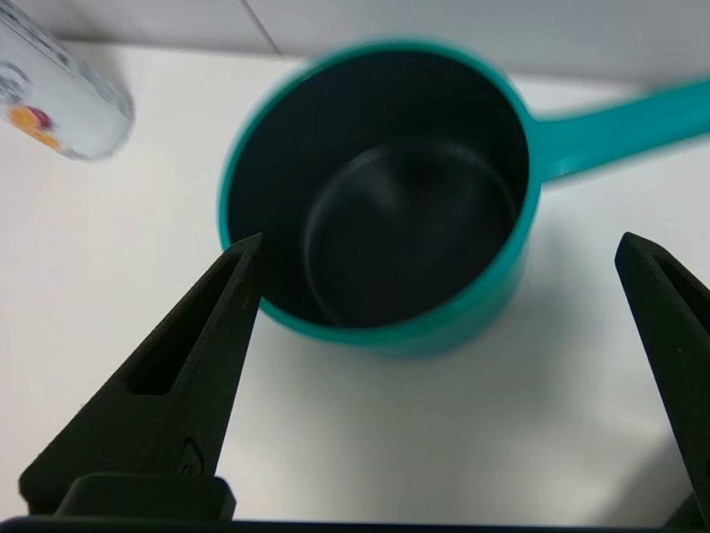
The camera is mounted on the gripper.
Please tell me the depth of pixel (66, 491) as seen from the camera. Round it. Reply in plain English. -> In camera coordinates, pixel (66, 491) has a depth of 0.06 m.
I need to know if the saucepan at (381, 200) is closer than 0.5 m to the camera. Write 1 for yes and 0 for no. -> 1
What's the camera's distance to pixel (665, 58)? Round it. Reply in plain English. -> The distance from the camera to pixel (665, 58) is 0.19 m.
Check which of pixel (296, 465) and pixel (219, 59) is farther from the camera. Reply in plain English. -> Of pixel (296, 465) and pixel (219, 59), the one with the larger depth is pixel (219, 59).
